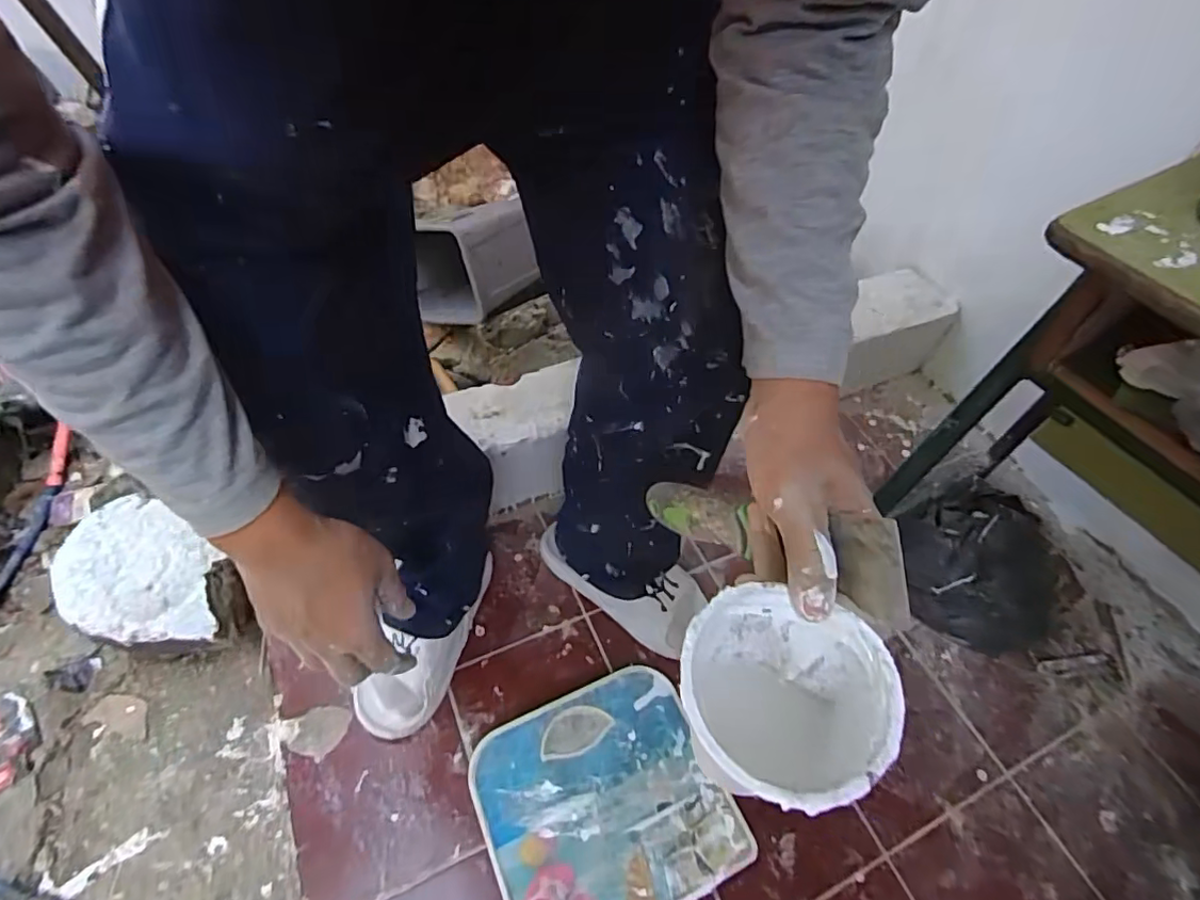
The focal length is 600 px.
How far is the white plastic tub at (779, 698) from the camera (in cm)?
28.1
